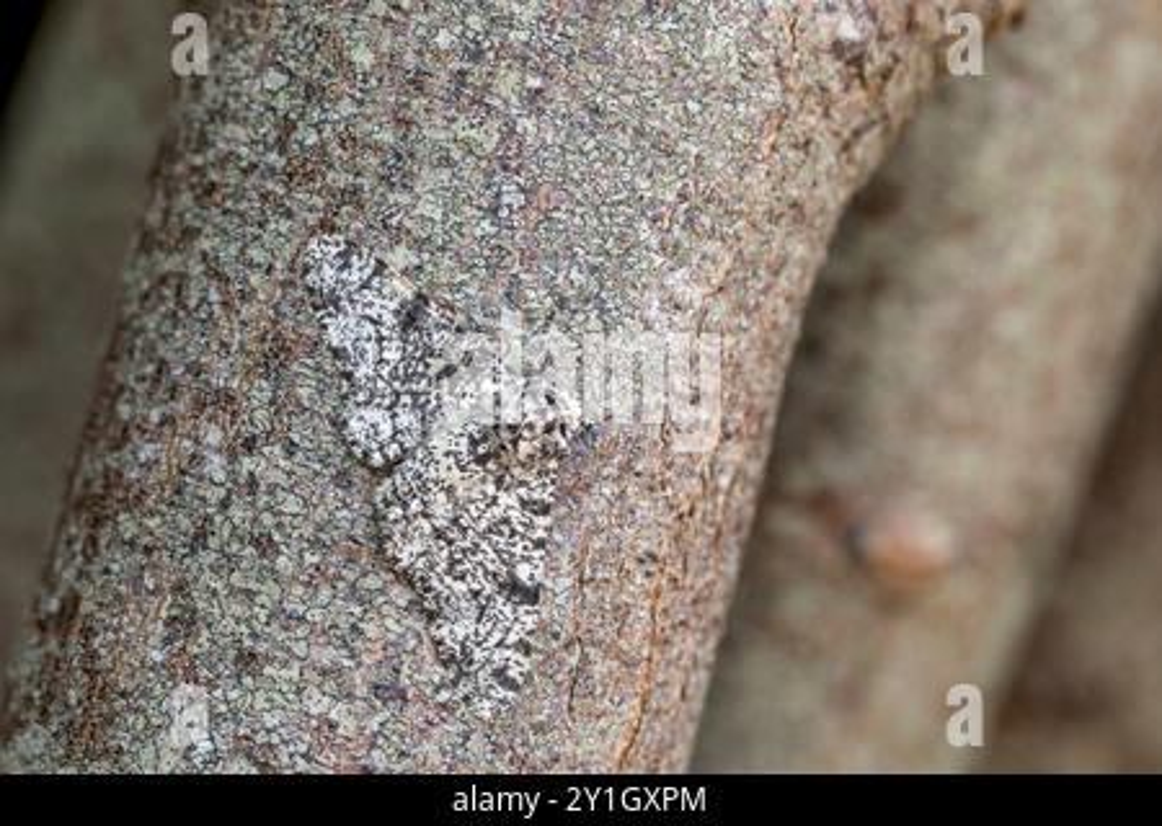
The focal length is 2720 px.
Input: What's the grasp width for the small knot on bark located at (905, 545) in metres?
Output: 0.013 m
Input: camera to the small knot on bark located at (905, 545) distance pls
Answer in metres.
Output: 0.323 m
